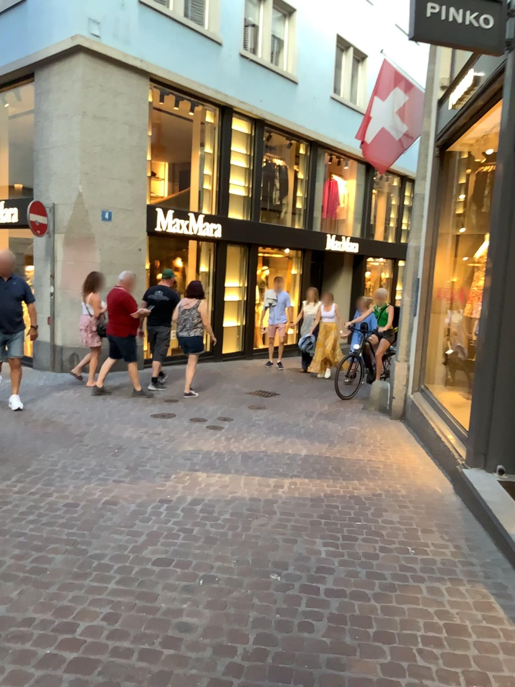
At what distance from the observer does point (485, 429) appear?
13.2ft

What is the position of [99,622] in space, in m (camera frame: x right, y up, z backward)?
(-0.63, -1.15, -2.31)

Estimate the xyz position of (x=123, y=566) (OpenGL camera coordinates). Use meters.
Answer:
(-0.65, -1.12, -2.79)

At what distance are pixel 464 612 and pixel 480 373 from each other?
1.98m

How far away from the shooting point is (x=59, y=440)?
16.3 ft

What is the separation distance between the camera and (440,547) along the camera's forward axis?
318 centimetres

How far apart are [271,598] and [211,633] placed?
0.37m

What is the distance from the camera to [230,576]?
273 centimetres

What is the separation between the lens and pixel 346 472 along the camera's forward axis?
4535mm

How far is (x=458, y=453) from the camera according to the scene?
14.9 ft

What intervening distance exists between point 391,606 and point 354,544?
25.5 inches

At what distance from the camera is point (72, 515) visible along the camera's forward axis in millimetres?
3398

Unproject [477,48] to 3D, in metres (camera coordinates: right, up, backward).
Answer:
(1.45, 1.89, -3.77)

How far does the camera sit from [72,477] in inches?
160

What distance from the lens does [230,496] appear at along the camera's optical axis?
387 cm

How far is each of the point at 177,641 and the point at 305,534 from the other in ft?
4.04
